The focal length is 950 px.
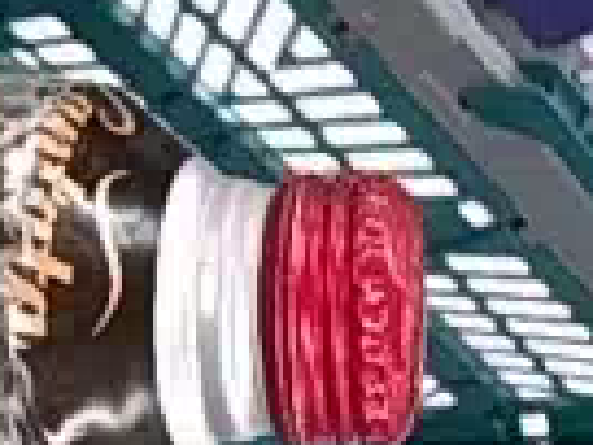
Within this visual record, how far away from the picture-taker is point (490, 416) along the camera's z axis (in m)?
0.444

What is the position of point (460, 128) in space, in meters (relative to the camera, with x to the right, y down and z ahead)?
(0.052, -0.029, 0.302)

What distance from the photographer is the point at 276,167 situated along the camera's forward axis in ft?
1.221

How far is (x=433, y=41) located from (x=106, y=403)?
18.6 centimetres

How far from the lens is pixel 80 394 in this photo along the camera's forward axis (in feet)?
0.405

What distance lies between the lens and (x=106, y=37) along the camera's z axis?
0.360m

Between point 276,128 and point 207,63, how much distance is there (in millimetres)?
34

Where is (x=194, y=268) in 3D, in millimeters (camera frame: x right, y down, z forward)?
(-14, 7, 131)

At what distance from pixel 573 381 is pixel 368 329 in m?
0.277

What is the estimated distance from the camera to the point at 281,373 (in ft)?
0.436

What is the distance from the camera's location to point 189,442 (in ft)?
0.451

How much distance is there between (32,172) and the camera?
0.125 metres

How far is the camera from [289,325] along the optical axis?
0.431 feet

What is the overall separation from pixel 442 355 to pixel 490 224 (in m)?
0.101

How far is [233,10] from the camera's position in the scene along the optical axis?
1.041 feet

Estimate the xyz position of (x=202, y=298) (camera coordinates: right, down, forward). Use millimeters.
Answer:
(-13, 11, 131)

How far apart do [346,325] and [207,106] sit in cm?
24.3
